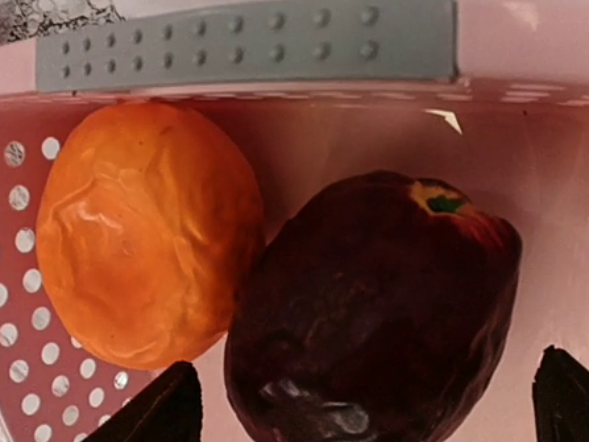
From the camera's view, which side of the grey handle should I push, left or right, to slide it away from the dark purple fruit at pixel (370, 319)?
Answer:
right
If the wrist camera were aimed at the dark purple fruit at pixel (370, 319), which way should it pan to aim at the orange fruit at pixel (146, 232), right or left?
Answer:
left
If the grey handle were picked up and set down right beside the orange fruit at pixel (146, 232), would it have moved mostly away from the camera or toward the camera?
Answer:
away from the camera
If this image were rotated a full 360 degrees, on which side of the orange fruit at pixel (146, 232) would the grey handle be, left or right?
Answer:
right
